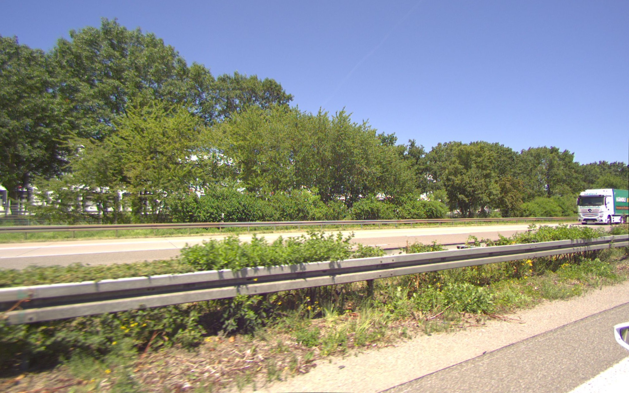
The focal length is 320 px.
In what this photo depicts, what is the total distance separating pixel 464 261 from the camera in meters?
5.57

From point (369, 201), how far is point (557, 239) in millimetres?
23975

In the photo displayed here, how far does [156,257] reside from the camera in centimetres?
953

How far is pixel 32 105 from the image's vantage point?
27.3 metres

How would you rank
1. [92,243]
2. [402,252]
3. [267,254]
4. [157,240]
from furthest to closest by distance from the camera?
[157,240] → [92,243] → [402,252] → [267,254]

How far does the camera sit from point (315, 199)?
33040 millimetres

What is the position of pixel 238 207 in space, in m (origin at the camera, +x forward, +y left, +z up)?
(24.86, 6.03, -0.67)

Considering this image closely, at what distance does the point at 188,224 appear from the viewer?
808 inches

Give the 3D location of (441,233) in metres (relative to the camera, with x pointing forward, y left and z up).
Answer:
(18.81, -7.27, -1.93)

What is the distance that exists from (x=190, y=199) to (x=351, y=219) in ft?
41.7

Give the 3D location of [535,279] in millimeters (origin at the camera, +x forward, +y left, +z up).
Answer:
(6321, -4279, -1518)

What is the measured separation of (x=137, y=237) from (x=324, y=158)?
2480 centimetres

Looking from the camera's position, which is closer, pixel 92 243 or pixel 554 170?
pixel 92 243

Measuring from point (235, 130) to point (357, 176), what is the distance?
1241 cm

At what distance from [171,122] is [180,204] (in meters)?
6.68

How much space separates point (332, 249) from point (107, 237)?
53.5 ft

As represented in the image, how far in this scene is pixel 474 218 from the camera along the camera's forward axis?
35850 mm

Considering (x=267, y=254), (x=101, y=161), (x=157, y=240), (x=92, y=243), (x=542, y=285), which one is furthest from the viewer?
(x=101, y=161)

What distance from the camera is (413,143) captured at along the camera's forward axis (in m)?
57.3

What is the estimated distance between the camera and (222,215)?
24.4 meters

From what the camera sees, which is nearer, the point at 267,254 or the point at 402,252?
the point at 267,254

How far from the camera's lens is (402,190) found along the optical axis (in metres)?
37.7

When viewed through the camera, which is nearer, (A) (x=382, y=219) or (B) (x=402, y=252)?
(B) (x=402, y=252)
